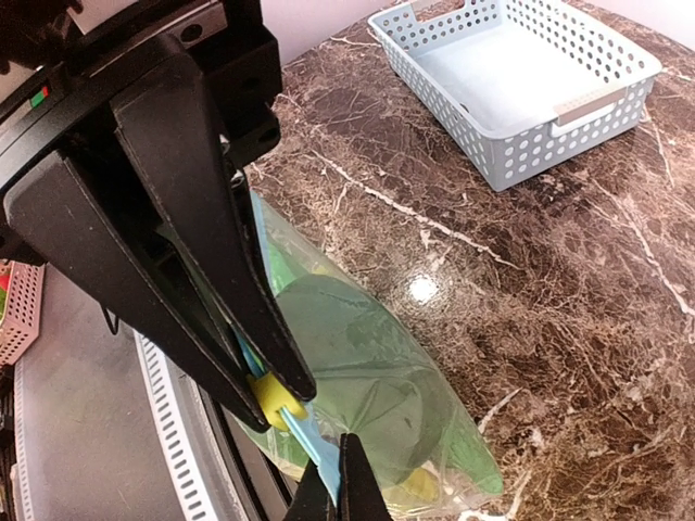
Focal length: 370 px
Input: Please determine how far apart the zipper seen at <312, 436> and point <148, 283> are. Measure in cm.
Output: 5.0 centimeters
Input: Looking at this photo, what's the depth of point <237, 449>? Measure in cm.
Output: 29.4 centimeters
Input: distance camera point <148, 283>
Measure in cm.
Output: 6.8 centimeters
